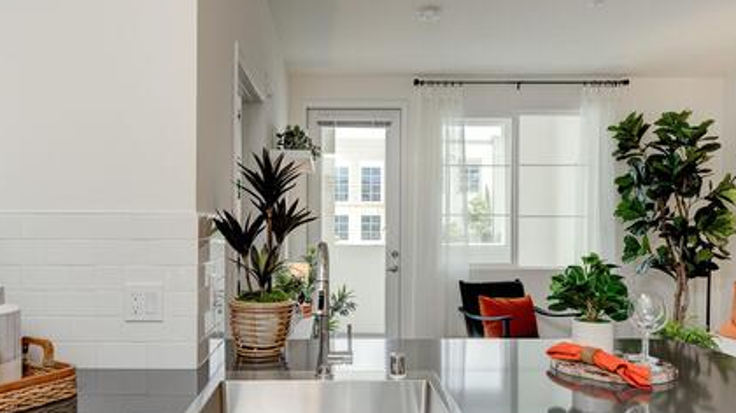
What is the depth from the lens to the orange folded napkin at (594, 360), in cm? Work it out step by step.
Opposite edges: (547, 347), (652, 383)
Actual size parallel to the image plane ≈ 25.8 cm
Size in the image = sqrt((652 - 547)^2 + (383 - 347)^2) = 111 px
Focal length ≈ 690 px
Distance from the camera = focal length * actual size / size in the image = 690 * 25.8 / 111 = 160.4 cm
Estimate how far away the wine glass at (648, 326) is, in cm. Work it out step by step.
Opposite edges: (652, 293), (642, 362)
Actual size parallel to the image plane ≈ 18.0 cm
Size in the image = sqrt((652 - 642)^2 + (362 - 293)^2) = 70 px
Distance from the camera = focal length * actual size / size in the image = 690 * 18.0 / 70 = 177.4 cm
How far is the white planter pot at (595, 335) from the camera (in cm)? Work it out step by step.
Opposite edges: (571, 335), (614, 335)
Actual size parallel to the image plane ≈ 12.0 cm
Size in the image = 614 - 571 = 43 px
Distance from the camera = focal length * actual size / size in the image = 690 * 12.0 / 43 = 192.6 cm
